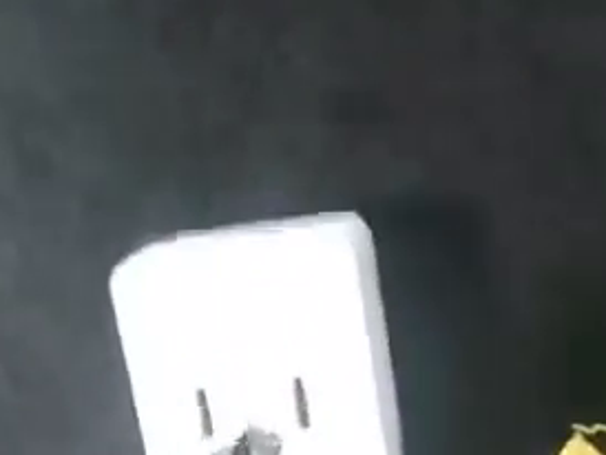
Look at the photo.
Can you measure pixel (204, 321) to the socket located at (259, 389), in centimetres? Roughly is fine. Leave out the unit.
1
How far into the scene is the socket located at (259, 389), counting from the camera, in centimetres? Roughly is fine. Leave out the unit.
12
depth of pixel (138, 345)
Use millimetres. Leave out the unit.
117
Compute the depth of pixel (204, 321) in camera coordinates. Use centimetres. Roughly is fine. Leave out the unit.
11
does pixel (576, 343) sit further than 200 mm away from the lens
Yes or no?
no
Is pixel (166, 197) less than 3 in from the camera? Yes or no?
no
